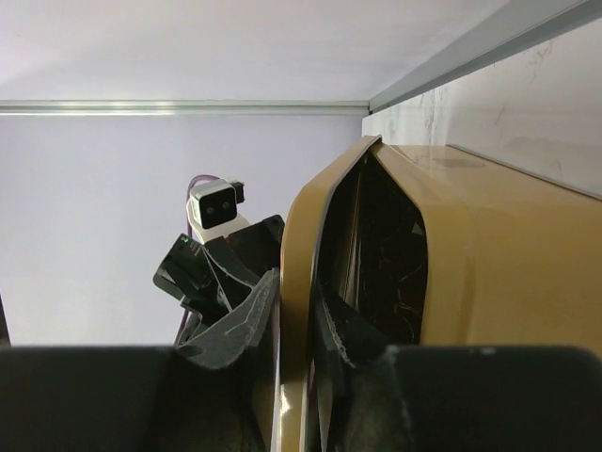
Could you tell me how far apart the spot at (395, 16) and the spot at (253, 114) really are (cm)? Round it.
Straight-line distance, the spot at (395, 16) to the spot at (253, 114): 61 cm.
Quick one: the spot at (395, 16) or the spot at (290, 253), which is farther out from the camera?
Of the spot at (290, 253) and the spot at (395, 16), the more remote from the camera is the spot at (395, 16).
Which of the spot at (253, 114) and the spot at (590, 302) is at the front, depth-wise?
Of the two, the spot at (253, 114) and the spot at (590, 302), the one nearest the camera is the spot at (590, 302).
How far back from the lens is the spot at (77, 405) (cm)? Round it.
The spot at (77, 405) has a depth from the camera of 3 cm.
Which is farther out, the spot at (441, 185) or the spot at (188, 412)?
Depth comparison of the spot at (441, 185) and the spot at (188, 412): the farther is the spot at (441, 185).
